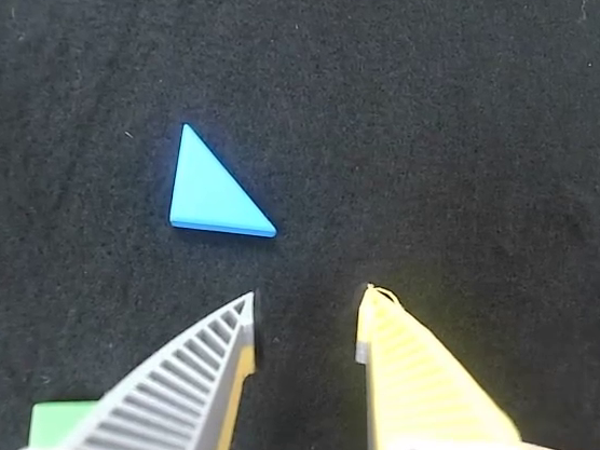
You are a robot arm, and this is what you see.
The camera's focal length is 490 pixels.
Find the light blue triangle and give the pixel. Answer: <213, 192>
